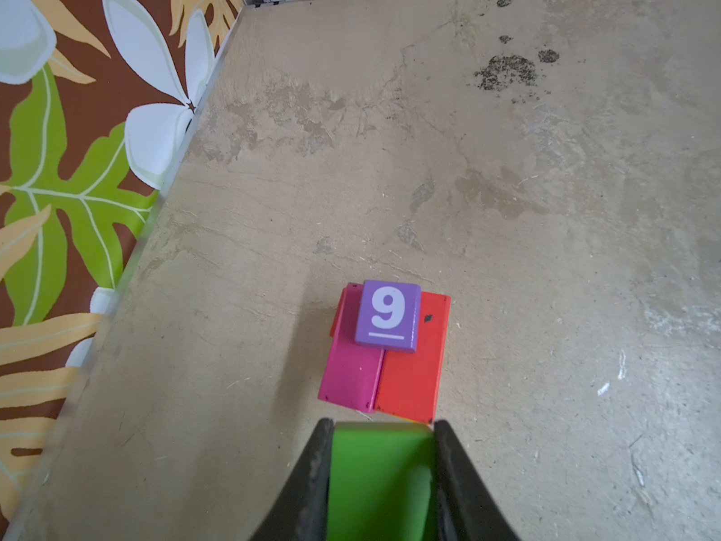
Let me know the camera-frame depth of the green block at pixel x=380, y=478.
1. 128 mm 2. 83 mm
2
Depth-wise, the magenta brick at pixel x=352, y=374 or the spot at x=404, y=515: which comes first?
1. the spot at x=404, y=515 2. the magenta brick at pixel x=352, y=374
1
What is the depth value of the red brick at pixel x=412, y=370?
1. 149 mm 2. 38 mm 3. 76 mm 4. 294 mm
1
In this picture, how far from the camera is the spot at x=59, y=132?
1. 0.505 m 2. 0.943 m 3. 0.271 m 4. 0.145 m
3
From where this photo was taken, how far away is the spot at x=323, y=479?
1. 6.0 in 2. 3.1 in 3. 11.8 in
2
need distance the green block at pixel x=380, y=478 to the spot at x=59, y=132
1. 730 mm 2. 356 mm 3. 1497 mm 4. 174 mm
2
